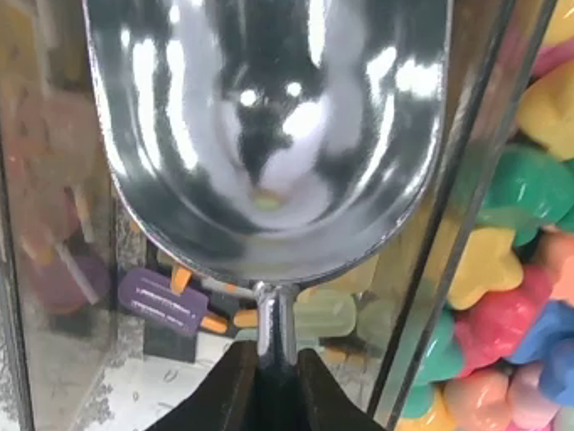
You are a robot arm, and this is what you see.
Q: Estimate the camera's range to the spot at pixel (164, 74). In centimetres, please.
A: 11.2 cm
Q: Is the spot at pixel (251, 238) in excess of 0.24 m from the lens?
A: Nope
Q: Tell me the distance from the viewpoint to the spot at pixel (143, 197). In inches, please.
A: 4.6 in
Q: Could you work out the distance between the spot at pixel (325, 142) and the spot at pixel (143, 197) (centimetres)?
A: 3.3 cm
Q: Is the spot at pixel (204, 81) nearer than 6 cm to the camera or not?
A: Nope
